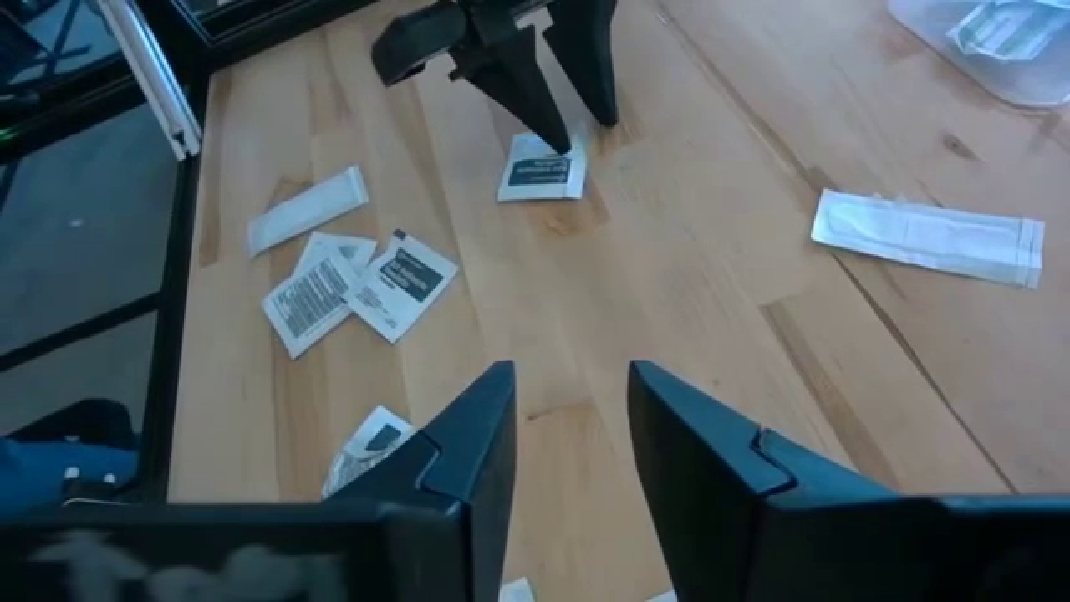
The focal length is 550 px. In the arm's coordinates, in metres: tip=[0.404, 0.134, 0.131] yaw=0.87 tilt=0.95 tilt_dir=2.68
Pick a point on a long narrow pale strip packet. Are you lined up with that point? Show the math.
Long narrow pale strip packet: pixel (978, 244)
Where the gripper would land, going straight down: (664, 512)
Gap right in the image: about 0.153 m
Gap up in the image: about 0.106 m
Image right, in the arm's axes = (cos(yaw), sin(yaw)) = (cos(0.87), sin(0.87)) = (0.645, 0.764)
Image up, in the arm's axes = (-sin(yaw), cos(yaw)) = (-0.764, 0.645)
Move = gap right * image right + gap up * image up = 0.153 * (0.645, 0.764) + 0.106 * (-0.764, 0.645) = (0.018, 0.185) m
Target = tip + move = (0.404, 0.134) + (0.018, 0.185) = (0.422, 0.319) m
Distance to move = sqrt(0.018^2 + 0.185^2) = 0.186 m
Lined up (within 0.02 m)? 0.186 >= 0.02, so no
